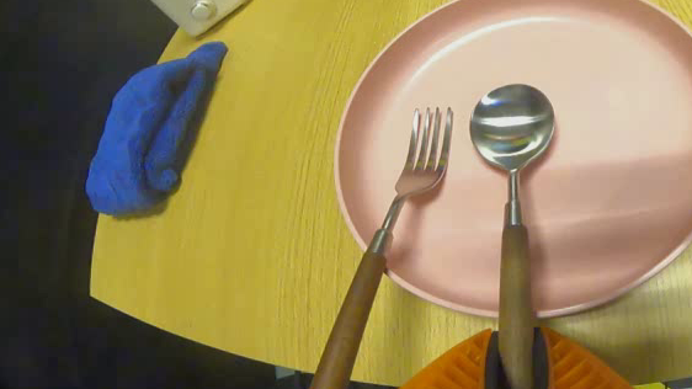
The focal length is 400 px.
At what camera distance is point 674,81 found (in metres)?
0.148

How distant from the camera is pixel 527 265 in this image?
150mm

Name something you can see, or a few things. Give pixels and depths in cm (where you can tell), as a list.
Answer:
- spoon (512, 142): 18.9 cm
- blue cloth (150, 129)
- fork (395, 209): 20.5 cm
- pink plate (635, 86): 16.4 cm

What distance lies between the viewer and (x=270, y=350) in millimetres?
262

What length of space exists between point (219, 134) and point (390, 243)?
0.856 feet

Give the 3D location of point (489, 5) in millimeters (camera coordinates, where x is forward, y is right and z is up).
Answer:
(219, 81, 139)

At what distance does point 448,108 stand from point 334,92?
11.2 cm

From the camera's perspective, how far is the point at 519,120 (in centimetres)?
19.1

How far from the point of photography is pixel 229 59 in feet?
1.465

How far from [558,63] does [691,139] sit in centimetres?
9.4

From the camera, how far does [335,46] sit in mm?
335

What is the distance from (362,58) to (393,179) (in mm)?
136

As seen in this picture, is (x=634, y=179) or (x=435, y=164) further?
(x=435, y=164)

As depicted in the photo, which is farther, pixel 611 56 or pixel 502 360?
pixel 611 56

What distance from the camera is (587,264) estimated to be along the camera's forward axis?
0.154 metres

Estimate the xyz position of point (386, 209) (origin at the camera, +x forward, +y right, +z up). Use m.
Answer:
(0.223, 0.022, -0.010)

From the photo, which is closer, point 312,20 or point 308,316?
point 308,316

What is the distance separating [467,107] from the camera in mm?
222
